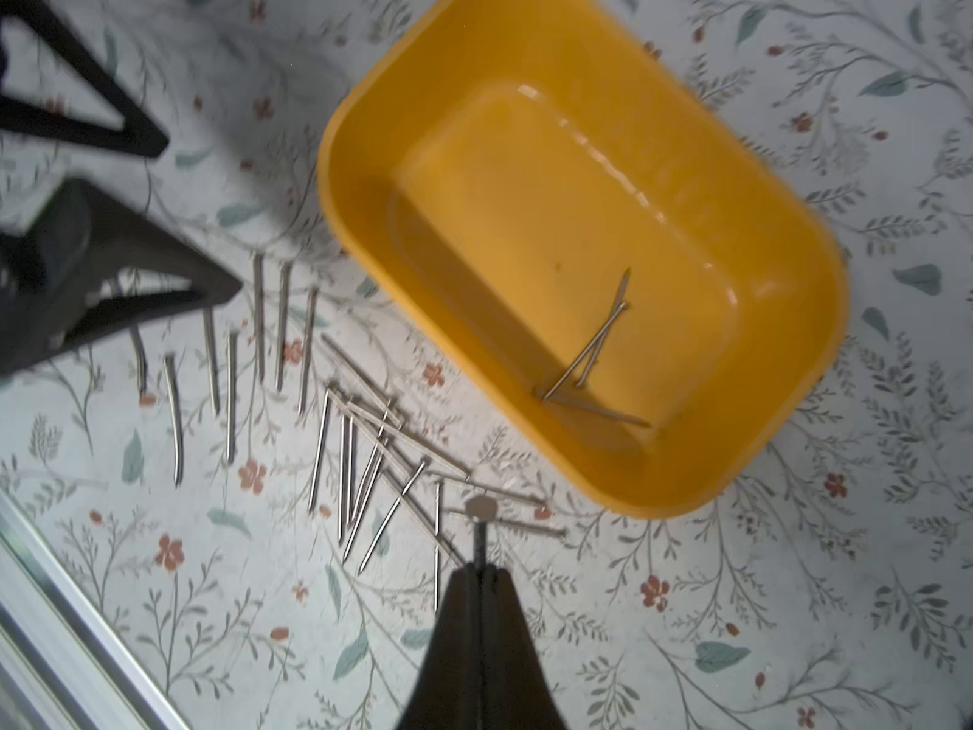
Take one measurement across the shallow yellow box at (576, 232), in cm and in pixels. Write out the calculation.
True size ≈ 24.4 cm
Edge pixels: (393, 50), (776, 430)
Apparent size = √((776 - 393)² + (430 - 50)²) = 540 px
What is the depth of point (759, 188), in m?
0.203
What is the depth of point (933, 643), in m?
0.246
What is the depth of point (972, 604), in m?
0.248
